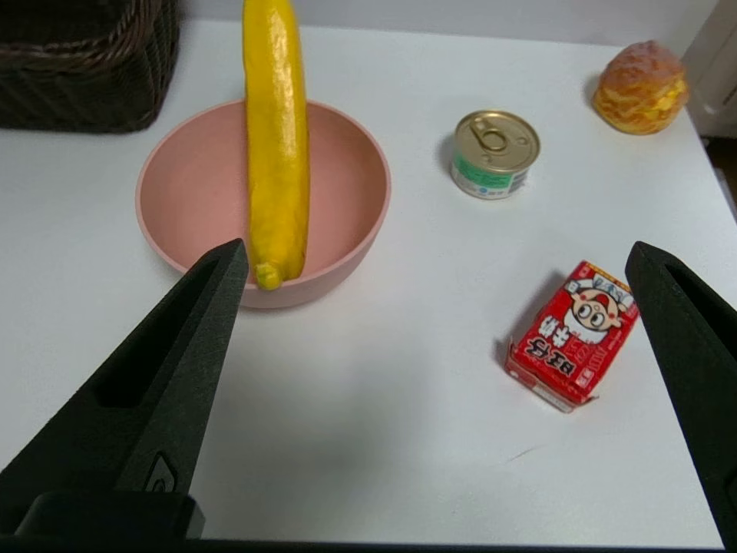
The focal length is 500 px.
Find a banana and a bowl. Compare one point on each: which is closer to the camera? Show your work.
Banana: pixel (275, 146), depth ≈ 30.0 cm
Bowl: pixel (189, 185), depth ≈ 35.1 cm
Comparison: 30.0 < 35.1
Closer: banana
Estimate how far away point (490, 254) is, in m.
0.378
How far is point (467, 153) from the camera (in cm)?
38.2
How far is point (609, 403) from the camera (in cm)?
32.1
